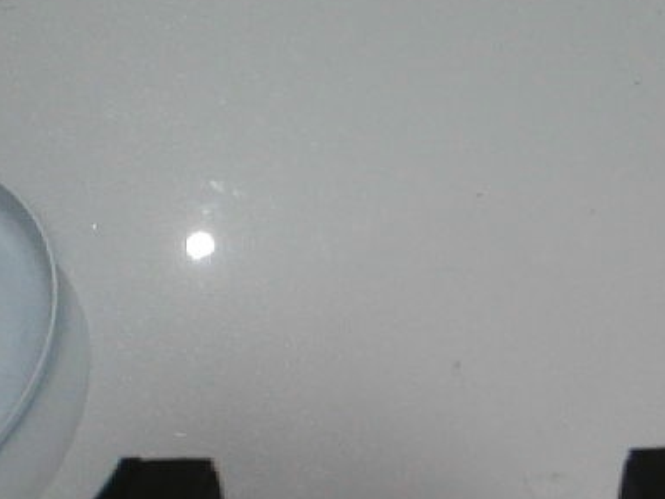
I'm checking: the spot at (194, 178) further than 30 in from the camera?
No.

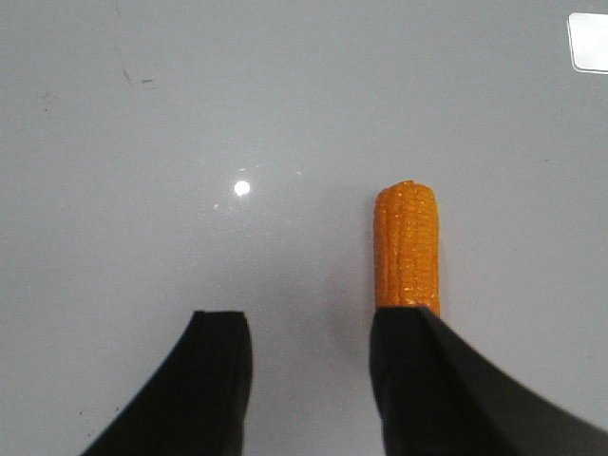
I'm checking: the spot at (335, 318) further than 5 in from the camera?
Yes.

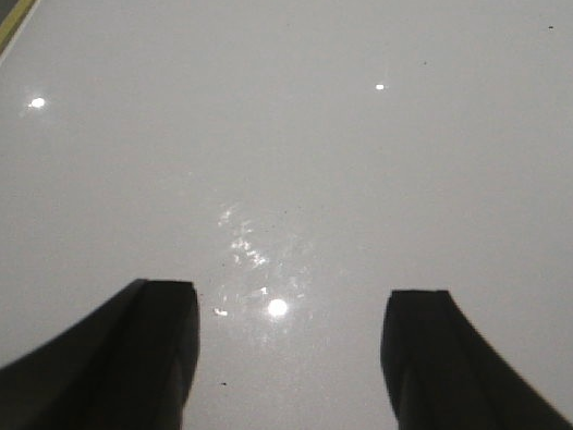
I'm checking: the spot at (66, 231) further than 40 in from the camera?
No.

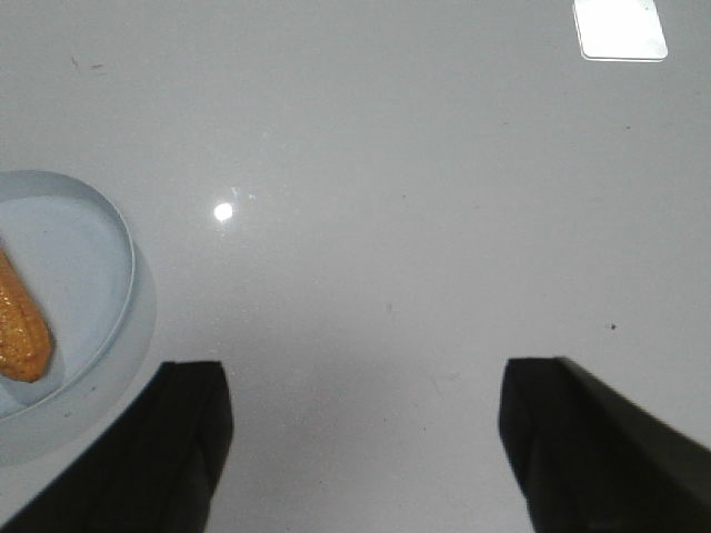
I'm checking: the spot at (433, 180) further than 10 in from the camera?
Yes.

